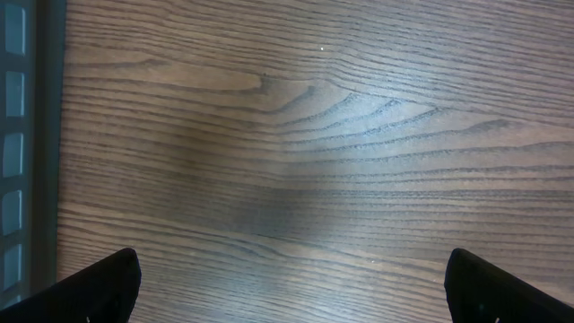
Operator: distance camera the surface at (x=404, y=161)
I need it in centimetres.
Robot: 22.3 centimetres
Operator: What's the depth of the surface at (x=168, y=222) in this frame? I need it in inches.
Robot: 9.2 inches
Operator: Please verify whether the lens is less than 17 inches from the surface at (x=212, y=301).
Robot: Yes
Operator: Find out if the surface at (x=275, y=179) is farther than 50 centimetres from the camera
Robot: No
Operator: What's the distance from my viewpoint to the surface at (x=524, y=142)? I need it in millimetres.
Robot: 219 millimetres
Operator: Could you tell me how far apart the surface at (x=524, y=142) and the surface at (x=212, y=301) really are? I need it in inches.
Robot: 10.9 inches
